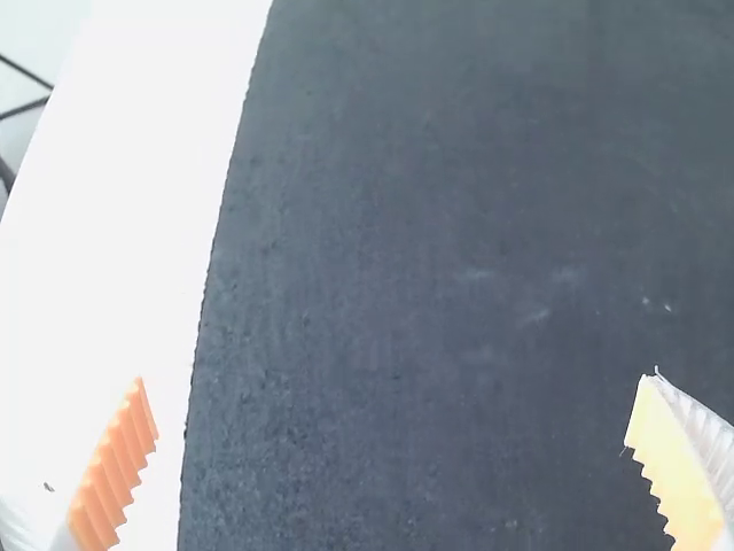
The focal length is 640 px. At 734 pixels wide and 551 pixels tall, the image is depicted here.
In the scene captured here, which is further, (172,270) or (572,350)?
(172,270)

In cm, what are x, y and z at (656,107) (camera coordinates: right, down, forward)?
(20.6, -14.2, 44.3)

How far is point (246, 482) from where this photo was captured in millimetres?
352

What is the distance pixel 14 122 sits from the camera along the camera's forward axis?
170.5 cm

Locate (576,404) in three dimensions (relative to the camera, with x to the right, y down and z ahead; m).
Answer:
(0.105, 0.068, 0.350)

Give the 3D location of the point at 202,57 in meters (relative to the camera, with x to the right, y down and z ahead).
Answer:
(-0.184, -0.218, 0.543)

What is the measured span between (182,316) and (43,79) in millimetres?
1832

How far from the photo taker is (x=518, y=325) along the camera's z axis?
1.237 ft

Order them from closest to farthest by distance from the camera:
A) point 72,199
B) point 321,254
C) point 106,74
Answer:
point 321,254 < point 72,199 < point 106,74

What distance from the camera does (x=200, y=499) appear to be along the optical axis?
34.9 centimetres

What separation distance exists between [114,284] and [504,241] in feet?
0.948

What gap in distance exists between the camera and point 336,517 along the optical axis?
33.8cm

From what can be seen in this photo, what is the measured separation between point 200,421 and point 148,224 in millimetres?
175

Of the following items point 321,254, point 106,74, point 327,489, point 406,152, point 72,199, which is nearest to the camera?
point 327,489

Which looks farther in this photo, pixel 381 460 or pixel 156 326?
pixel 156 326

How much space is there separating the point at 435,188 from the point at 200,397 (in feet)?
0.687

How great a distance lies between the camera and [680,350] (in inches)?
13.97

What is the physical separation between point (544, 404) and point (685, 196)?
0.185 metres

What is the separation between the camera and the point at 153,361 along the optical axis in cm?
41.0

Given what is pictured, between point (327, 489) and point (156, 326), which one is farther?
point (156, 326)

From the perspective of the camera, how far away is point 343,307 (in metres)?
0.397

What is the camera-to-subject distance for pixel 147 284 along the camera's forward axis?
43.7 cm

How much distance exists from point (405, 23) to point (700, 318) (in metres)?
0.349
